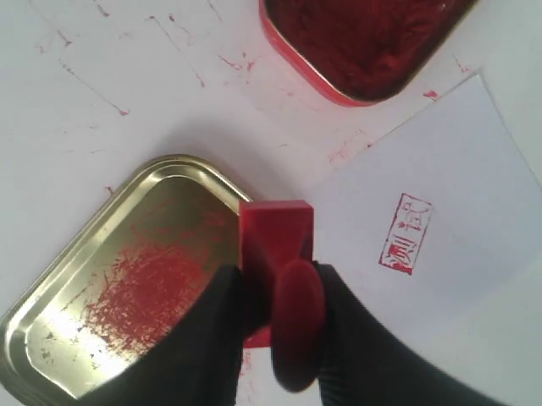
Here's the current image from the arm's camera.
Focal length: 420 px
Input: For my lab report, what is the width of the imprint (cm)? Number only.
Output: 1.9
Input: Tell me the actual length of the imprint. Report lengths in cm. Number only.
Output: 4.0
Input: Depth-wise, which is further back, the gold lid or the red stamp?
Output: gold lid
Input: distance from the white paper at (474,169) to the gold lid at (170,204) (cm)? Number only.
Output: 16.4
